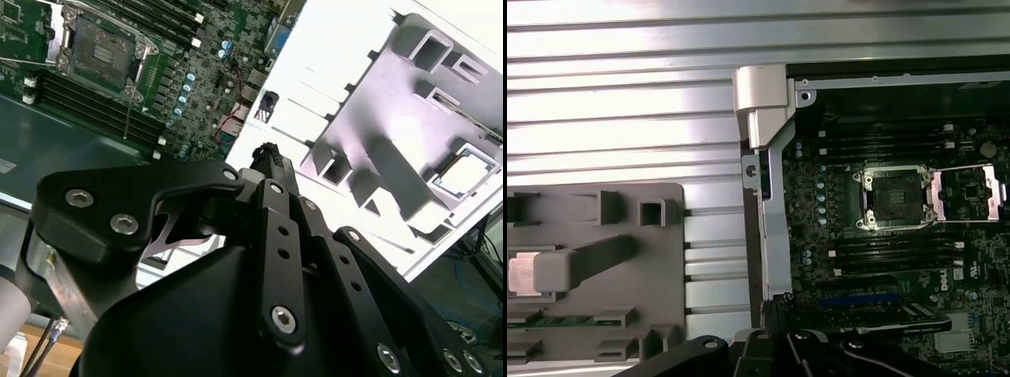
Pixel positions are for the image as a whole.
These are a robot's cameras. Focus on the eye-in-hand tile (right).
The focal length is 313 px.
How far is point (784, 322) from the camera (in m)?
0.137
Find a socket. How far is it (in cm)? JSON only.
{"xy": [894, 196], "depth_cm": 36.5}
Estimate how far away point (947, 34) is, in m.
0.391
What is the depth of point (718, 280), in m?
0.378
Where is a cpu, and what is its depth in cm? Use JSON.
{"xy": [521, 275], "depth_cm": 35.2}
